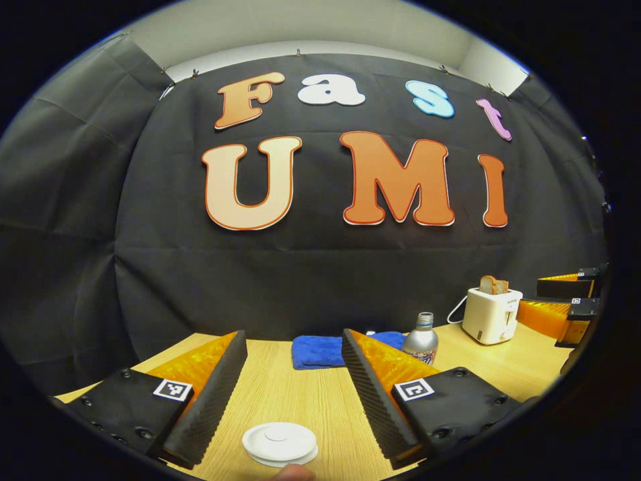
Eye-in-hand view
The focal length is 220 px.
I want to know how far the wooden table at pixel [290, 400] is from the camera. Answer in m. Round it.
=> Approx. 0.29m.
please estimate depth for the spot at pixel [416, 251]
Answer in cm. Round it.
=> Approx. 60cm.
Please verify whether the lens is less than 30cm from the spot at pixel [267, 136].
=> No.
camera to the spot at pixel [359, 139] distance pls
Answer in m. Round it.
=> Approx. 0.58m.
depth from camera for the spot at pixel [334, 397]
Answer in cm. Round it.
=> Approx. 30cm.
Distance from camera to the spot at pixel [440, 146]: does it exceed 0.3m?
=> Yes.
